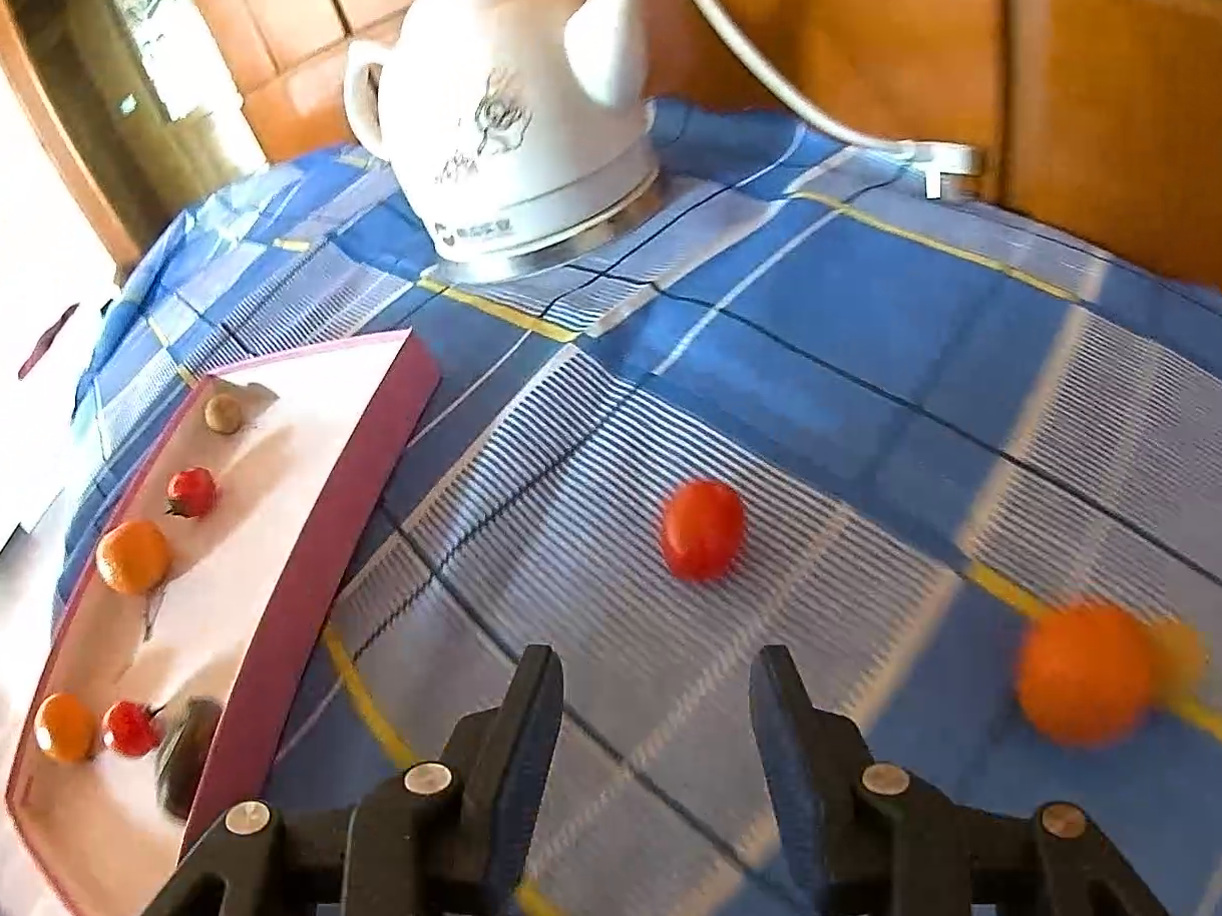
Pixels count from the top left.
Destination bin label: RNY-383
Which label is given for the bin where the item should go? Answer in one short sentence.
The destination bin label is RNY-383.
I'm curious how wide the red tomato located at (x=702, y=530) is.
25 mm
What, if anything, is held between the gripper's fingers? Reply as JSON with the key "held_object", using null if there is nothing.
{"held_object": null}
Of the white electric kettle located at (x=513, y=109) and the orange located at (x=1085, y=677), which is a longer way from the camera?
the white electric kettle
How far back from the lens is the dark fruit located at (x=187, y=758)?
144 mm
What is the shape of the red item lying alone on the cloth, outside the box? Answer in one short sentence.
It is oval, like a small egg.
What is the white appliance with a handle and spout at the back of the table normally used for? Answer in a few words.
Boiling water
